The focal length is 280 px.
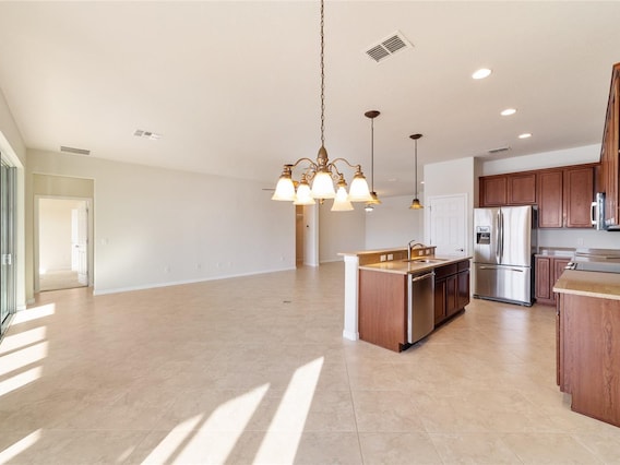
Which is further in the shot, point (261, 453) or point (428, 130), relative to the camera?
point (428, 130)

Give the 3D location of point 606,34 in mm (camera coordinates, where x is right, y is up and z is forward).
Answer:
(2267, 1513, 2040)

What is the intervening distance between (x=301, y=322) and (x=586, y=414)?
3.12 meters

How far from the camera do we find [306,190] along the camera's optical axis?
242cm

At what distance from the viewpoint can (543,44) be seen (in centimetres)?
217

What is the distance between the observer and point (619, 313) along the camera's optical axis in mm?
1885

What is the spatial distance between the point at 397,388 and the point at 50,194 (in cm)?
791

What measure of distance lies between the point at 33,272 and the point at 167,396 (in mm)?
5781

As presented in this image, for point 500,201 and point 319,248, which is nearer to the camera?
point 500,201

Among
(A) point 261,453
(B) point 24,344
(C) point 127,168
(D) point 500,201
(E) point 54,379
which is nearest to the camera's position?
(A) point 261,453

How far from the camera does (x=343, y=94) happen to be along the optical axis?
3.05m

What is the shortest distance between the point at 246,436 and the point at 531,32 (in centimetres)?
357

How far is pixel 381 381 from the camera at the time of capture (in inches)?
101

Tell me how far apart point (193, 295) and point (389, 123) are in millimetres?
5017

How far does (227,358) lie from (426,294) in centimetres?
241

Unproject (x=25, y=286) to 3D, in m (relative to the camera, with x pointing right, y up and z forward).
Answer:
(-5.06, -0.97, 5.29)

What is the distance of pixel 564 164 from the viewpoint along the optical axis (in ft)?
16.5

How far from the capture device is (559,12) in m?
1.84

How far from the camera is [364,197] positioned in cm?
245

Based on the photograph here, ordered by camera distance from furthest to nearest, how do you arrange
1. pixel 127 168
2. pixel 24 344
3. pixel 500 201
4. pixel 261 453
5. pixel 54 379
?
pixel 127 168, pixel 500 201, pixel 24 344, pixel 54 379, pixel 261 453

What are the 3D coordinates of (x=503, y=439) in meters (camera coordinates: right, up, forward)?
(1.29, -1.37, 1.80)

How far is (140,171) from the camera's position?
262 inches

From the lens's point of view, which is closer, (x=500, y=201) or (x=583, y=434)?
(x=583, y=434)
